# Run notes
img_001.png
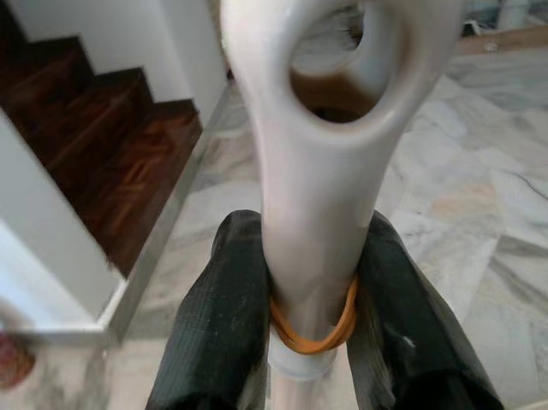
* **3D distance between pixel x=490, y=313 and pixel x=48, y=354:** 118.9 centimeters
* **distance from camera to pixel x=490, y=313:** 85.9 centimeters
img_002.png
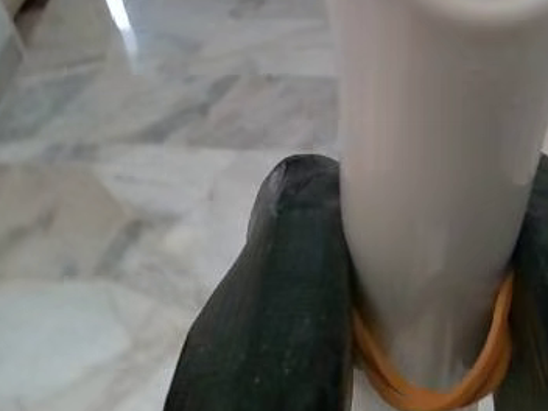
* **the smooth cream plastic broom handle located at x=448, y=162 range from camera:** 5.9 centimeters
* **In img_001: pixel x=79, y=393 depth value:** 88.3 centimeters
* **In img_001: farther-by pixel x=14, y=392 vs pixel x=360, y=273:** 84.3 centimeters
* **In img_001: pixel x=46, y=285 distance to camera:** 82.0 centimeters
